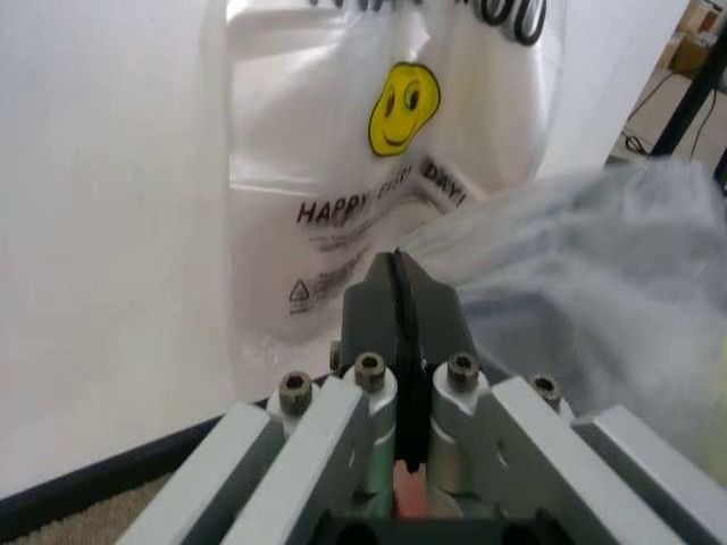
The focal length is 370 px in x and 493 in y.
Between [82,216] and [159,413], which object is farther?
[159,413]

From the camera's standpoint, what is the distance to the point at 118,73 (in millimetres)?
232

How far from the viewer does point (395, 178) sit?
1.194 feet

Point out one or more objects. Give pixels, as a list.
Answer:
- film (591,261)

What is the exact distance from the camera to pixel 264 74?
0.811ft

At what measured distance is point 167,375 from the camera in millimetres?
375

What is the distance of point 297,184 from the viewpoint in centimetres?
28.3

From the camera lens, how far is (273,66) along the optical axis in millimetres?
247

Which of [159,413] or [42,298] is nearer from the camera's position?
[42,298]

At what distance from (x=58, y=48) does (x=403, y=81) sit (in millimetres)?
239

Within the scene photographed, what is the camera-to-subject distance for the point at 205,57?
9.86 inches

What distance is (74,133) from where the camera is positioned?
236mm

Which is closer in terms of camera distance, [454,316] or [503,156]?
[454,316]

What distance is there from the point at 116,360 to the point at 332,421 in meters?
0.34

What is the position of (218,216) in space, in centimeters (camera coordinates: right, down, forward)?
(-12.2, -3.8, 31.5)

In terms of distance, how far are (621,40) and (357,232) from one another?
42.9 cm

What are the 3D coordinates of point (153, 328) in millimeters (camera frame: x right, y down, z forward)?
(-192, 37, 339)

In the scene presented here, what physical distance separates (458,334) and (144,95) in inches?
9.70
